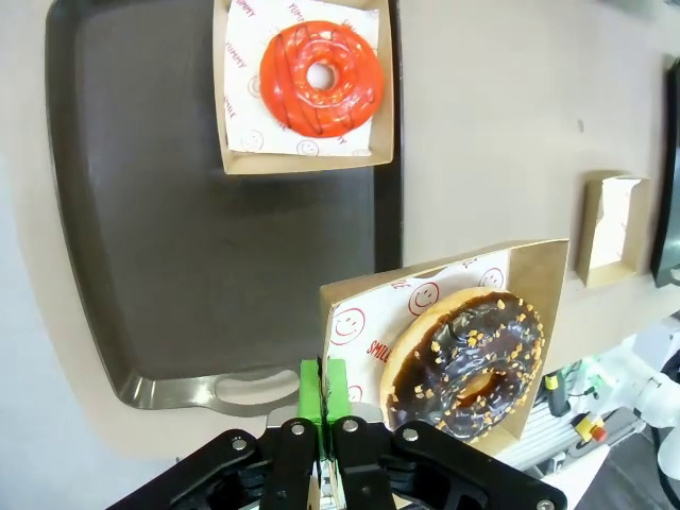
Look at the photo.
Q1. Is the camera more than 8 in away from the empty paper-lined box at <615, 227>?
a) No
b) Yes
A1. b

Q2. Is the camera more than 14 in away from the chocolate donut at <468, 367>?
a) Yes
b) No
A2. b

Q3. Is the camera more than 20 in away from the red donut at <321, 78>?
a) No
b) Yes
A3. a

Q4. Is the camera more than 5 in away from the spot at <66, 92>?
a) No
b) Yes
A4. b

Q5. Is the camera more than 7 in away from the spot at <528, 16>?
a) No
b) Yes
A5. b

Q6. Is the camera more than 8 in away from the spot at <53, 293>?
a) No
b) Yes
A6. b

